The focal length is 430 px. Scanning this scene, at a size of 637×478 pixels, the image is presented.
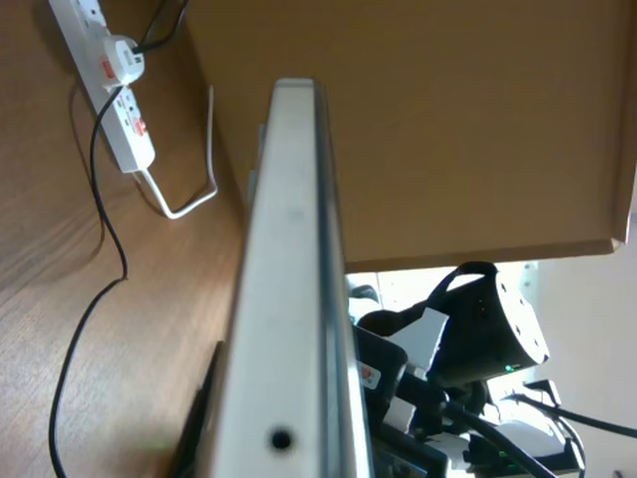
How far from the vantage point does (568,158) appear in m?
0.83

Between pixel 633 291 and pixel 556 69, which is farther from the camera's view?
pixel 633 291

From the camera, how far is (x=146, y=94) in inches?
23.94

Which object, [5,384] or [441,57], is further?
[441,57]

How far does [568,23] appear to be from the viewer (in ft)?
2.39

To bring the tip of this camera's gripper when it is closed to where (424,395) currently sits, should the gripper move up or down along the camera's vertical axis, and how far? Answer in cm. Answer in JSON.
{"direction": "down", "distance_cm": 3.0}

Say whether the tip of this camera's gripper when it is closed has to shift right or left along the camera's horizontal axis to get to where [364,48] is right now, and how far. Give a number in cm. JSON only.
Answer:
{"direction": "right", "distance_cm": 8.8}

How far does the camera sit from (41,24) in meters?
0.42

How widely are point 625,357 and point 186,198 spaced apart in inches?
132.23

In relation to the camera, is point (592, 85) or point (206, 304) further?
point (592, 85)

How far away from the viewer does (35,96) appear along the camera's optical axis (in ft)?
1.29

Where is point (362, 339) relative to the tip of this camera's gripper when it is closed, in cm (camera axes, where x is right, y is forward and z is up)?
(2.3, 8.4, -0.8)

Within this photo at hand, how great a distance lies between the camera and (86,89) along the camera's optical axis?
1.547 ft

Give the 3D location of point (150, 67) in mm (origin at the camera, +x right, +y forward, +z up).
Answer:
(-252, 635, 258)

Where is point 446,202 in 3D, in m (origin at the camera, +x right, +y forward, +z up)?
(0.267, 0.914, 0.076)

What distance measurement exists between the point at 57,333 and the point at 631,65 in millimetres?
925

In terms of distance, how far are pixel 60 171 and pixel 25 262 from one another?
103 millimetres

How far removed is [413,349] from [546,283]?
9.800ft

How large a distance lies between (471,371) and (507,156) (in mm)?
702

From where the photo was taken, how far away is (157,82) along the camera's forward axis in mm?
647

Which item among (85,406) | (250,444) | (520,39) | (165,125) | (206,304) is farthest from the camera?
(520,39)

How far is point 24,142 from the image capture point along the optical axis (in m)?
0.37

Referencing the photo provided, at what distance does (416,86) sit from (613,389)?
3290mm

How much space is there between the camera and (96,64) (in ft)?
1.47

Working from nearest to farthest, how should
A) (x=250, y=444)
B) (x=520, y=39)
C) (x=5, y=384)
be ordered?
(x=250, y=444)
(x=5, y=384)
(x=520, y=39)

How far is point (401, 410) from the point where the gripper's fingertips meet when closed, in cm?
9.6

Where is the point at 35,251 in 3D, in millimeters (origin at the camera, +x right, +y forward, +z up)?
(-250, 368, -11)
